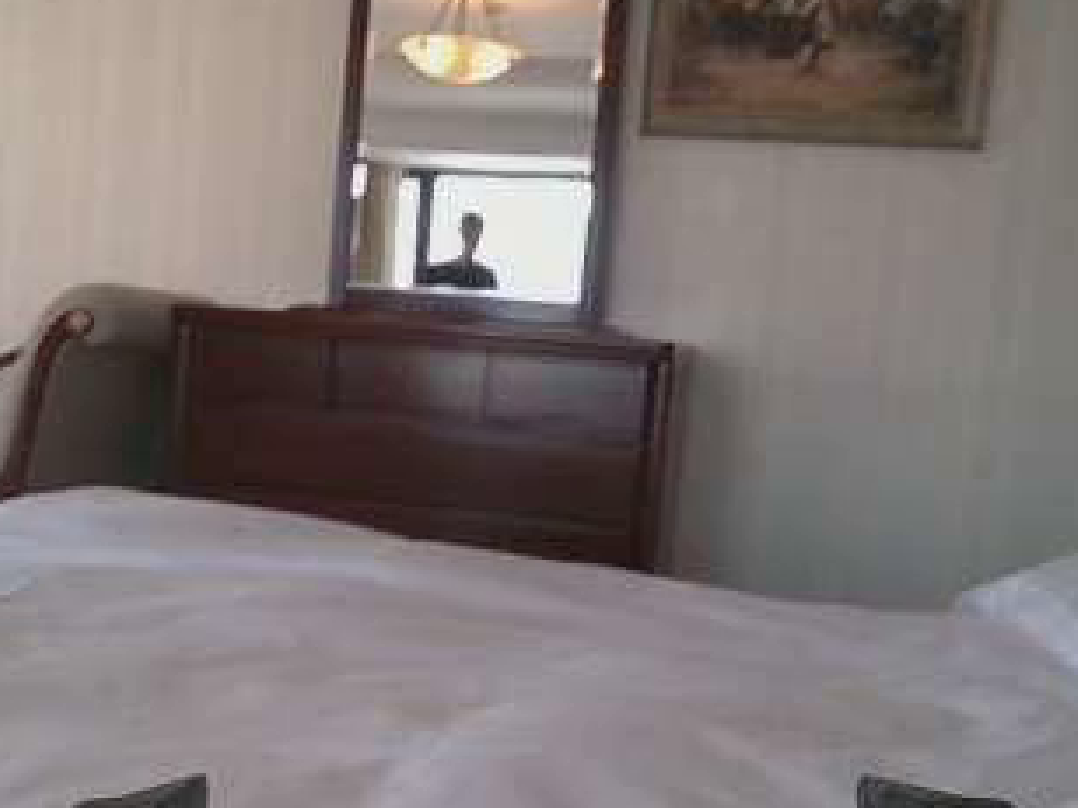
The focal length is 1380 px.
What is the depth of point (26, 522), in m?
1.362
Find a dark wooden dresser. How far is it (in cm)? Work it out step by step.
Pixel: (505, 435)
Edge pixels: (175, 412), (667, 453)
Size in the image = √((667 - 175)² + (453 - 412)²) = 494 px
Actual size ≈ 112.9 cm
Distance from the camera = focal length × actual size / size in the image = 1380 × 112.9 / 494 = 315.4 cm
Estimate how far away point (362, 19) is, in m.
3.436
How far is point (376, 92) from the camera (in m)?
3.441
